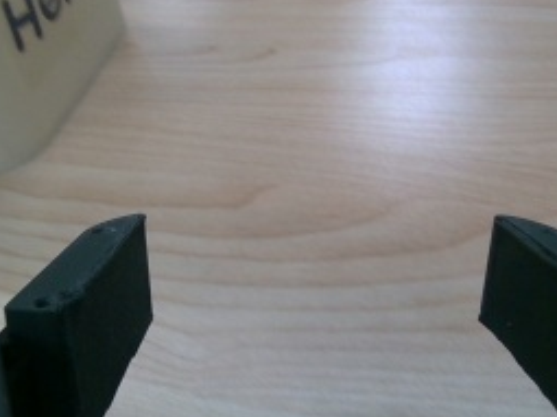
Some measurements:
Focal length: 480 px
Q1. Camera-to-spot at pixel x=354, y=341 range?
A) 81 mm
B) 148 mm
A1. B)

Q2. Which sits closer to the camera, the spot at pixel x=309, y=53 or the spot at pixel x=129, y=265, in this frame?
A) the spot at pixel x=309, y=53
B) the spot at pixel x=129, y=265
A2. B)

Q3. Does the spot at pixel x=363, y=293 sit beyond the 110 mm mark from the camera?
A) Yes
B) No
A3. A)

